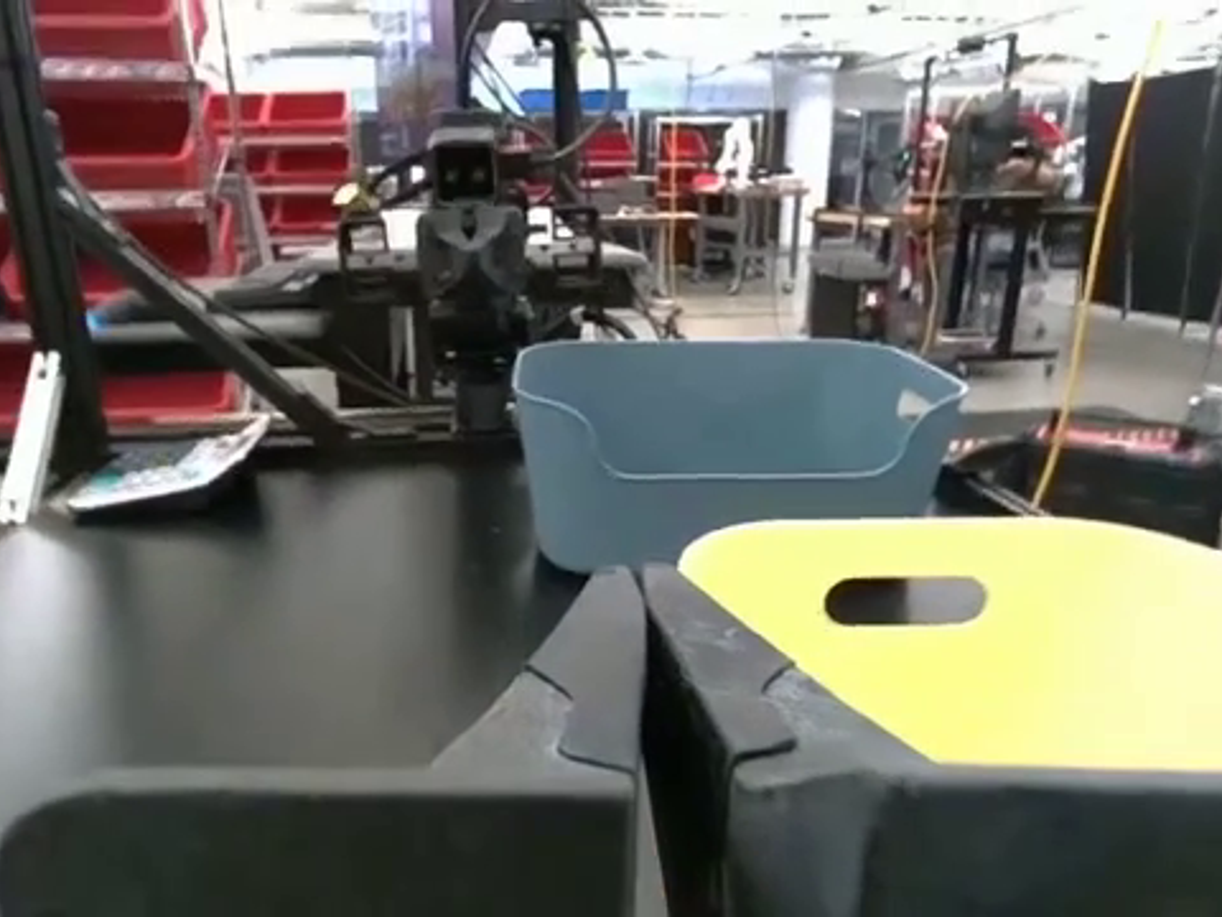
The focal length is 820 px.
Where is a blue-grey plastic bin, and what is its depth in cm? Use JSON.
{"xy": [696, 436], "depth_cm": 68.0}
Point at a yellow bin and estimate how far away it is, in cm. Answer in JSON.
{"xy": [1141, 658], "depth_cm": 31.1}
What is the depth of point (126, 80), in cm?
233.3
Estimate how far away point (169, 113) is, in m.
2.481
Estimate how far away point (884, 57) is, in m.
4.985
